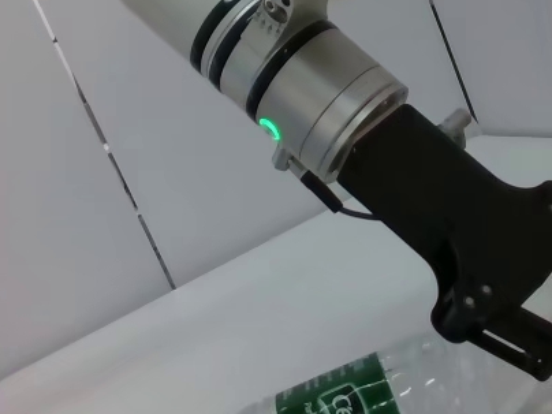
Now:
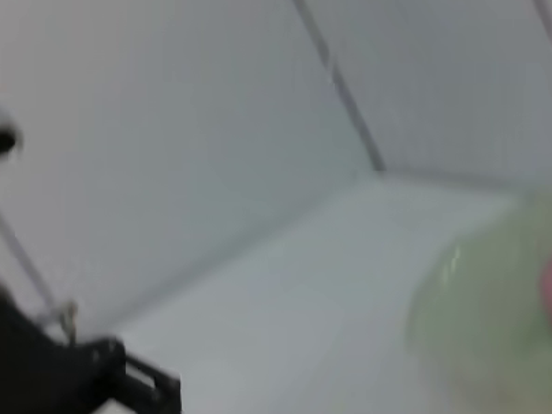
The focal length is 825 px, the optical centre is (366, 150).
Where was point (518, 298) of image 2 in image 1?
out of view
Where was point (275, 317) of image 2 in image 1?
[377, 247]
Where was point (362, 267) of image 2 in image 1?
hidden
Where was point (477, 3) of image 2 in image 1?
out of view
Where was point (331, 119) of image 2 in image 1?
[434, 73]
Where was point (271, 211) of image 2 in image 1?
hidden
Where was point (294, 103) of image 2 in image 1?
[398, 53]
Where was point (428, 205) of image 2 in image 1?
[535, 154]
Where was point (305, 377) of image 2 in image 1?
[414, 290]
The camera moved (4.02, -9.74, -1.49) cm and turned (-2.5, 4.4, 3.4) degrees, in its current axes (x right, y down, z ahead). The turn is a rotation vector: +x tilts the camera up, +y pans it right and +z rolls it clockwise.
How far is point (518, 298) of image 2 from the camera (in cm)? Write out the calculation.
Match in image 1: out of view, so can't triangulate
Depth by eye ≈ 57.7 cm
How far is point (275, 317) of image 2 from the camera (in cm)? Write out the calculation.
Match in image 1: (377, 247)
Lens distortion: small
With the camera's turn undone = (377, 247) rotated by (2.5, -4.4, -3.4) degrees = (318, 212)
Disparity in y = 212 - 317 = -105 px
Pixels from centre = 212 - 150 = 62 px
Depth = (focal length × move down - pixels from centre × move ahead) / disparity = (825 × (-9.74) - 62 × (-1.49)) / (-105) = (-8035.5 - (-92.38)) / (-105) = -7943.12 / (-105) = 75.6 cm
